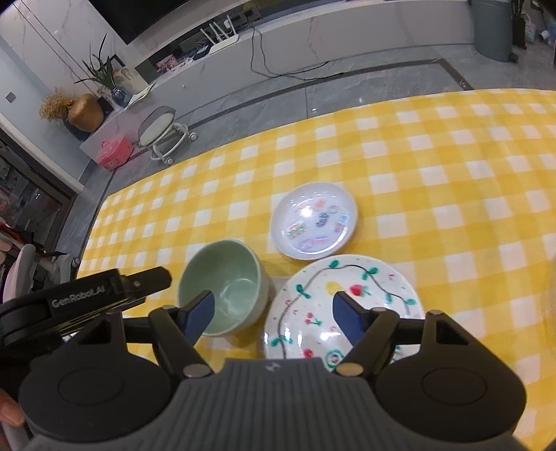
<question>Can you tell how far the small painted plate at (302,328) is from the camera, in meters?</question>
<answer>0.226m</answer>
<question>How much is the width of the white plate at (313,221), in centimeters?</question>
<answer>9.4cm</answer>
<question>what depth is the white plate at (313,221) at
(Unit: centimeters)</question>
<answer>27.9cm</answer>
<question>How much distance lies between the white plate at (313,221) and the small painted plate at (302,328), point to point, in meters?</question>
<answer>0.113m</answer>
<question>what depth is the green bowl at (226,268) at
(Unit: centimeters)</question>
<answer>26.6cm</answer>
